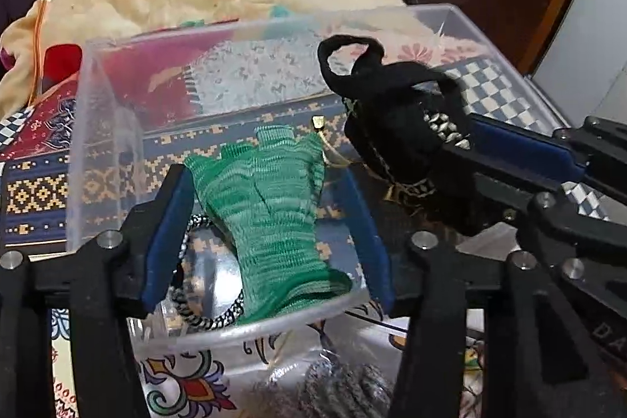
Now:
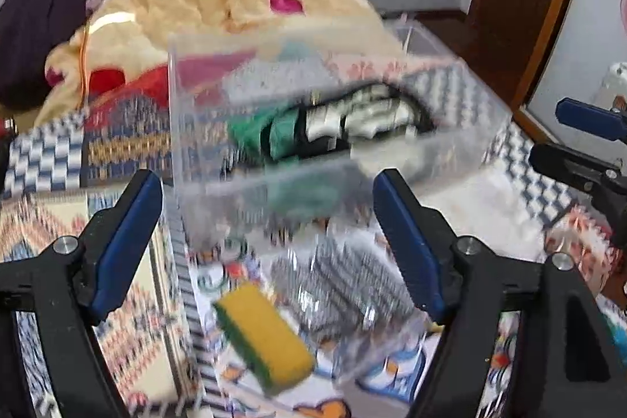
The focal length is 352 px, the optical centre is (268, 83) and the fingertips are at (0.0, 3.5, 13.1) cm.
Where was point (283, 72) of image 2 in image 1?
[269, 53]
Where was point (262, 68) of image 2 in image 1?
[242, 49]
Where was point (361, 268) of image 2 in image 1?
[365, 403]
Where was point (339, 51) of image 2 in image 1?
[341, 23]
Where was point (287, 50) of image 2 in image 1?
[273, 23]
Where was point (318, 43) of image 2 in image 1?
[314, 11]
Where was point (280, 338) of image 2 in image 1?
out of view
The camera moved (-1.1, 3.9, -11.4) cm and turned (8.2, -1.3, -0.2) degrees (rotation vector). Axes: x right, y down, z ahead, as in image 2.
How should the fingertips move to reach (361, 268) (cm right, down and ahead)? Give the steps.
Same point in image 1: (365, 403)
Lens distortion: too large to triangulate
Depth ≈ 19.0 cm
Right of the camera ≈ 5.7 cm
Down from the camera ≈ 11.4 cm
From the fingertips = (right, down, depth) − fingertips = (5.7, 11.4, 19.0) − (0.0, 3.5, 13.1) = (5.7, 7.9, 5.9) cm
Would the fingertips close on that exact spot? no
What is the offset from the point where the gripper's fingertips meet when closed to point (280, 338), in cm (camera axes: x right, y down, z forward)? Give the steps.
Same point in image 1: out of view, so can't triangulate
Depth ≈ 14.6 cm
Right of the camera ≈ 0.6 cm
Down from the camera ≈ 13.1 cm
From the fingertips = (right, down, depth) − fingertips = (0.6, 13.1, 14.6) − (0.0, 3.5, 13.1) = (0.6, 9.6, 1.5) cm
Would the fingertips close on that exact spot? no
